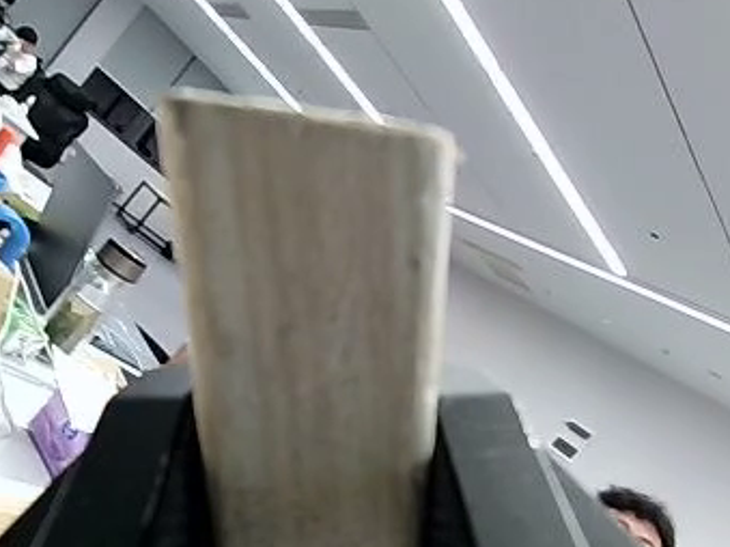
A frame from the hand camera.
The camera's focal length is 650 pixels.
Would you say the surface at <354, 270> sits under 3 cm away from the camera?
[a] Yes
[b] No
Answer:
b
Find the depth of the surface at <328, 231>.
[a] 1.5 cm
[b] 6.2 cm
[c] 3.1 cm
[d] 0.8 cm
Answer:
b
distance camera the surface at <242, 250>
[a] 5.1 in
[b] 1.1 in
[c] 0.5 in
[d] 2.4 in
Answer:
d
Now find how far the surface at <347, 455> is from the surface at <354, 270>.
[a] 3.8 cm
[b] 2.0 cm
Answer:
b
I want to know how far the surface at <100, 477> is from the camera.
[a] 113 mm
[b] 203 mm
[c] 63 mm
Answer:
c
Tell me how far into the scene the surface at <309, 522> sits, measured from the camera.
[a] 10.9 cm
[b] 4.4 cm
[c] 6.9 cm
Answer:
c
